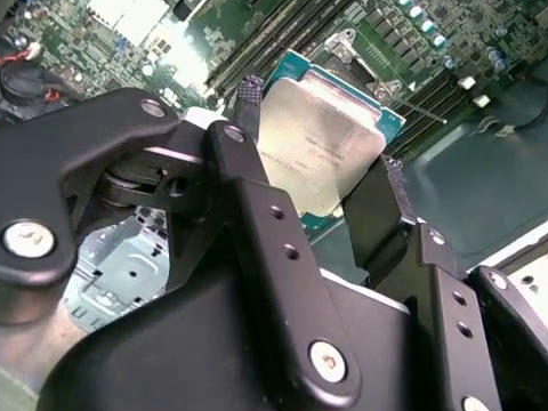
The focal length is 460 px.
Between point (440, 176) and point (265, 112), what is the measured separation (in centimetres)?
25.1

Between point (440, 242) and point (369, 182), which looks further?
point (369, 182)

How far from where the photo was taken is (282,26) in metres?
0.324

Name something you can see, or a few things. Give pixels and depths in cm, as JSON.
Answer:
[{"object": "cpu", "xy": [316, 151], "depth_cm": 14.7}]

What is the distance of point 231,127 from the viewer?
0.114m

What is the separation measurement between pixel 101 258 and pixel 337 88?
0.287m

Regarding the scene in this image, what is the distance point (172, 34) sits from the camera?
334 millimetres

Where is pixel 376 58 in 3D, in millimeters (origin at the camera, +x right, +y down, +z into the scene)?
(78, -112, 338)

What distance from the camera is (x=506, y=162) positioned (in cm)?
30.5

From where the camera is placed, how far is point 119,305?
0.382 metres

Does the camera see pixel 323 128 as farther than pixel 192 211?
Yes

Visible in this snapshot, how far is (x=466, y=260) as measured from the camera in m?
0.272

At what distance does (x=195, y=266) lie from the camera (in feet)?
0.319

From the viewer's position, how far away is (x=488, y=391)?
0.075 meters

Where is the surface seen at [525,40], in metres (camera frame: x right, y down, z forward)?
(0.188, -0.123, 0.327)

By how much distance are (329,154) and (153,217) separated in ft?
1.053

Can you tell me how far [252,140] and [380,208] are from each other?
0.048 m

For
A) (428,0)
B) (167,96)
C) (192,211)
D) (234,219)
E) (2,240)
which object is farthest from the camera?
(167,96)
